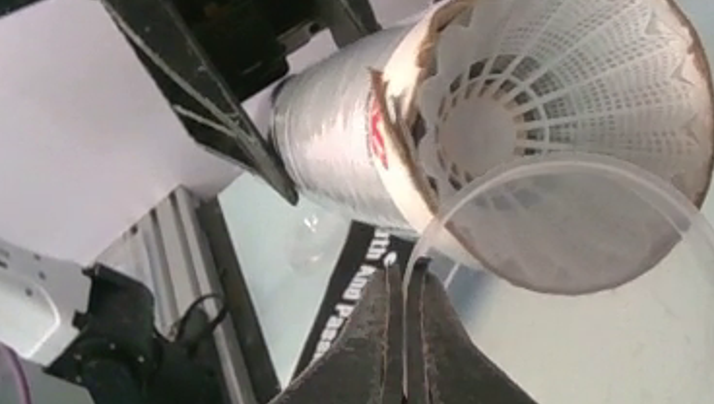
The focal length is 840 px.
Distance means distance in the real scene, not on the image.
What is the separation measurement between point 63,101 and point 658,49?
79.7 centimetres

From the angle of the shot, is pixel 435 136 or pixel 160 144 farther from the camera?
pixel 160 144

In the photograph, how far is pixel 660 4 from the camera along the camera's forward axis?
0.162 metres

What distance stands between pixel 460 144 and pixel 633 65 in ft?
0.135

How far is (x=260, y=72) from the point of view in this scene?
1.351 feet

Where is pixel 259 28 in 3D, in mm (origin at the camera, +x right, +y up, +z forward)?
(-45, 82, 399)

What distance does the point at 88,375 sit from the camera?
2.070ft

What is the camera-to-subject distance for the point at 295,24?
16.29 inches

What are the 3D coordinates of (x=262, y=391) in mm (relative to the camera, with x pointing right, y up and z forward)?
(-75, -154, 691)

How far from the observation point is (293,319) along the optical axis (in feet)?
2.355

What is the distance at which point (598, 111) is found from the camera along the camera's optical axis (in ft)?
0.611

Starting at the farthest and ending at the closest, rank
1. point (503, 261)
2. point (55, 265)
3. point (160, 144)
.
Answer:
point (160, 144) → point (55, 265) → point (503, 261)

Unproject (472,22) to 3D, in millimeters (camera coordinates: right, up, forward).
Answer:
(23, 35, 161)

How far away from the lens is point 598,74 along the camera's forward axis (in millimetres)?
182

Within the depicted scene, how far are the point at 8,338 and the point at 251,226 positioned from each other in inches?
11.16

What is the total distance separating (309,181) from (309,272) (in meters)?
0.423

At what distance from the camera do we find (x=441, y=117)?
0.171 meters

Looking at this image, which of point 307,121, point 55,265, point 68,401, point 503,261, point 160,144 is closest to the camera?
point 503,261

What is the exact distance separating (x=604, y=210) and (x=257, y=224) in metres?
0.687

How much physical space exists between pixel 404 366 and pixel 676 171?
0.095 m

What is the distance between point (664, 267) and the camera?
169 millimetres

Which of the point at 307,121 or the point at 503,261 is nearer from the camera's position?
the point at 503,261

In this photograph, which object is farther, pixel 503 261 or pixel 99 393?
pixel 99 393
